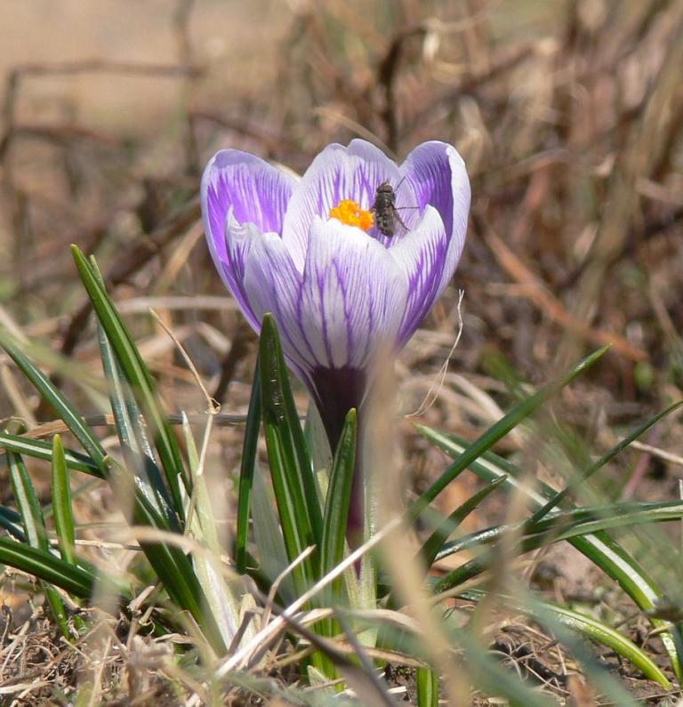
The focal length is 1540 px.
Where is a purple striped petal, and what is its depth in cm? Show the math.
Position in the image: (432, 228)
Opposite edges: (402, 344), (445, 143)
Apparent span = √((445 - 402)² + (344 - 143)²) = 206 px
Actual span ≈ 3.2 cm
Depth = focal length · actual span / apparent span = 1540 · 3.2 / 206 = 23.9 cm
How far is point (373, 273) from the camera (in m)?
0.23
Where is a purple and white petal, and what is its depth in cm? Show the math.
Position in the image: (240, 212)
Opposite edges: (247, 153), (249, 322)
Apparent span = √((249 - 247)² + (322 - 153)²) = 169 px
Actual span ≈ 2.7 cm
Depth = focal length · actual span / apparent span = 1540 · 2.7 / 169 = 24.6 cm
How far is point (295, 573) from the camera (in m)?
0.24
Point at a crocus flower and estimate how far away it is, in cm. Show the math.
Position in the image: (335, 254)
Opposite edges: (237, 297), (469, 198)
Apparent span = √((469 - 237)² + (297 - 198)²) = 252 px
Actual span ≈ 3.9 cm
Depth = focal length · actual span / apparent span = 1540 · 3.9 / 252 = 23.8 cm
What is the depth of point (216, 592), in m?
0.24
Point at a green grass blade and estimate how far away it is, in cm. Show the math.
Position in the image: (288, 456)
Opposite edges: (264, 317), (307, 584)
Apparent span = √((307 - 264)² + (584 - 317)²) = 270 px
Actual span ≈ 4.2 cm
Depth = focal length · actual span / apparent span = 1540 · 4.2 / 270 = 24.0 cm
